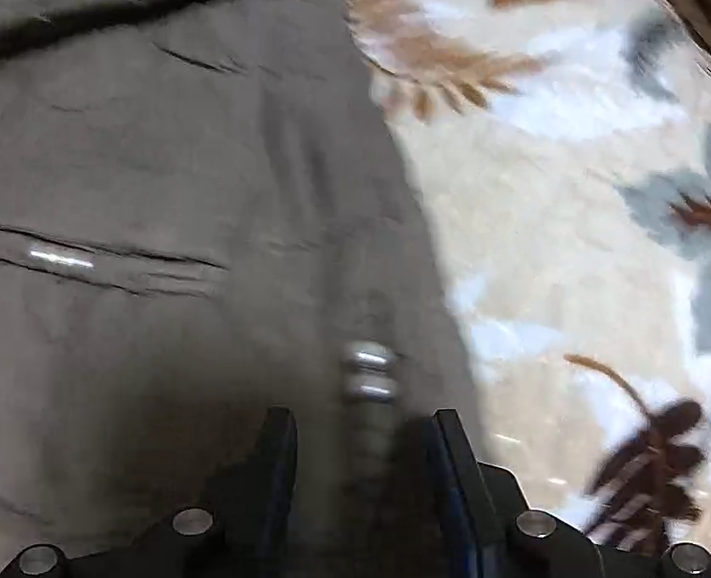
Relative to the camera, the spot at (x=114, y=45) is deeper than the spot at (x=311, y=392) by 0.123 meters.
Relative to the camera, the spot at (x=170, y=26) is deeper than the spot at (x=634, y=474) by 0.116 meters.
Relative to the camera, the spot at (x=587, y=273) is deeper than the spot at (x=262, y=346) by 0.039 meters.
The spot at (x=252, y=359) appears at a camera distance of 0.153 meters.
